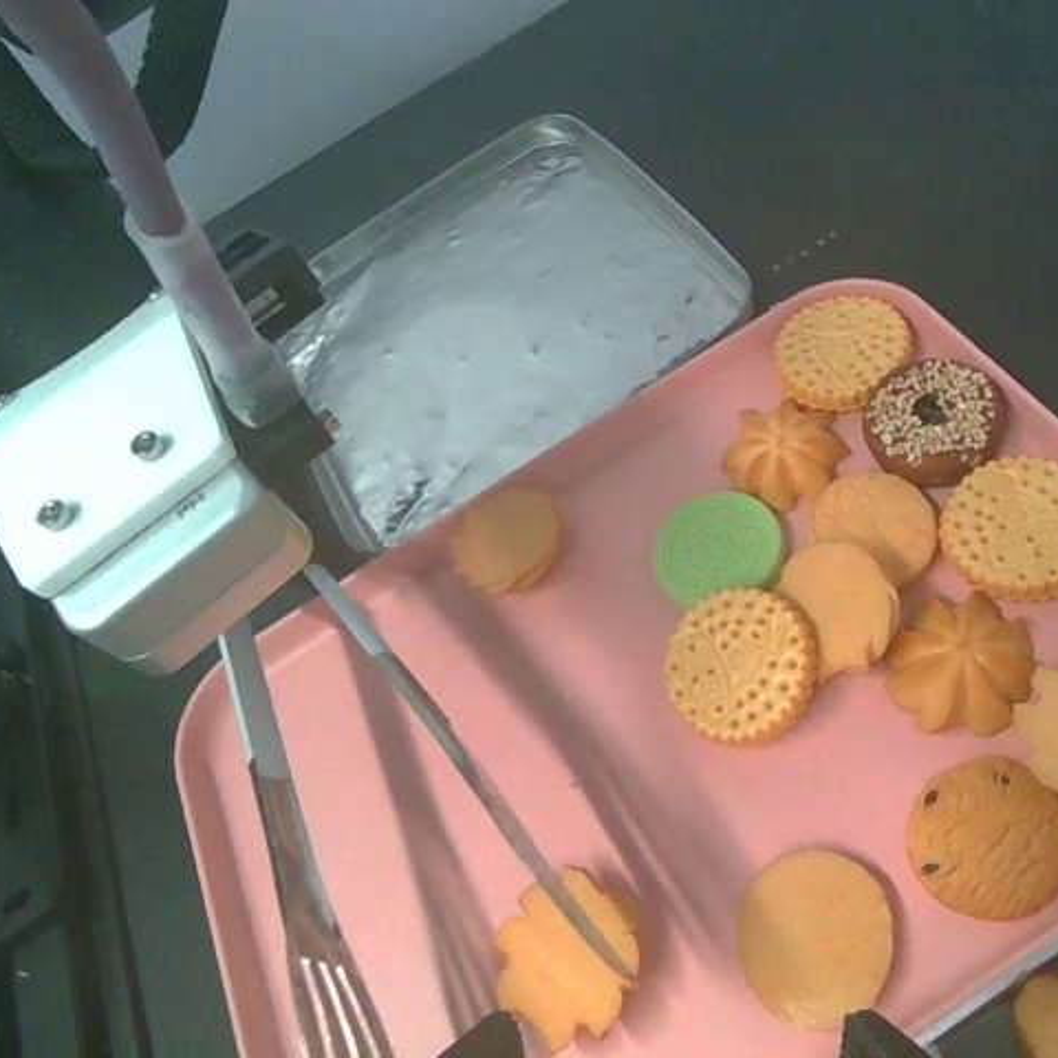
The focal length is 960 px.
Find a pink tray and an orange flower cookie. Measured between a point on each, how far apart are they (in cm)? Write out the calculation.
Pink tray: pixel (671, 810), depth ~ 27.6 cm
Orange flower cookie: pixel (787, 450), depth ~ 31.3 cm
Offset in the image plane ~ 11.4 cm
Depth offset = 31.3 - 27.6 = 3.7 cm
Distance = sqrt(offset in the image plane**2 + depth offset**2) = sqrt(11.4**2 + 3.7**2) = 12.0 cm
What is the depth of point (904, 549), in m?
0.288
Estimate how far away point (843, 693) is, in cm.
28.0
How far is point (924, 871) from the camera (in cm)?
24.5
